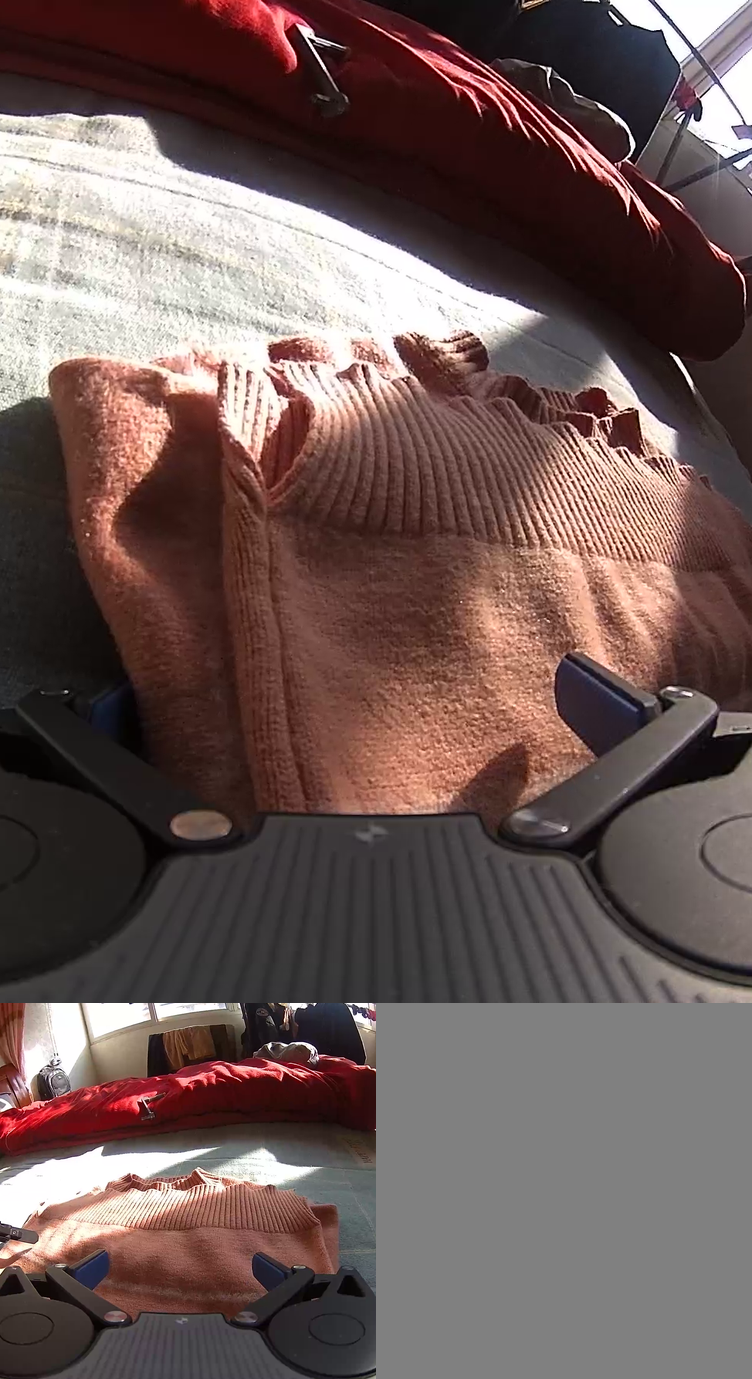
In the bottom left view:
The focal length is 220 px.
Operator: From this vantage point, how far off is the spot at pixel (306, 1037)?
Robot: 109.6cm.
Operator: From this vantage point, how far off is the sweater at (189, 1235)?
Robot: 23.9cm.
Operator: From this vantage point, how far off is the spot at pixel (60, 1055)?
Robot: 156.6cm.
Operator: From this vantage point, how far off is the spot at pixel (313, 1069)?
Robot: 58.9cm.
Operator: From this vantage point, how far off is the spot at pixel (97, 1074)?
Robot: 210.1cm.
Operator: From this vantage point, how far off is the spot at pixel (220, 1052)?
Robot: 134.8cm.
